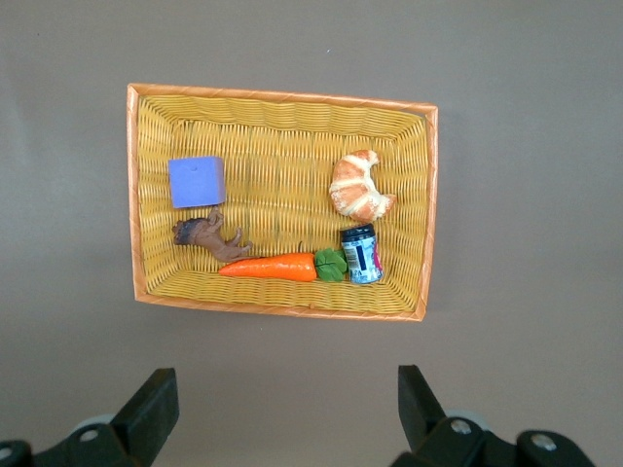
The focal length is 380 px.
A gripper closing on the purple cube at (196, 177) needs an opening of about 7 cm.
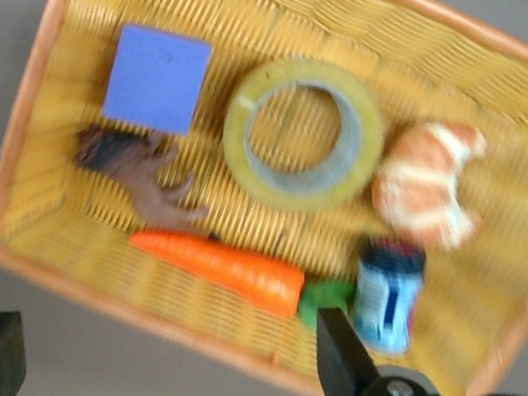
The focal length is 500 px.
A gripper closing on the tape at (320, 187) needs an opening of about 11 cm.
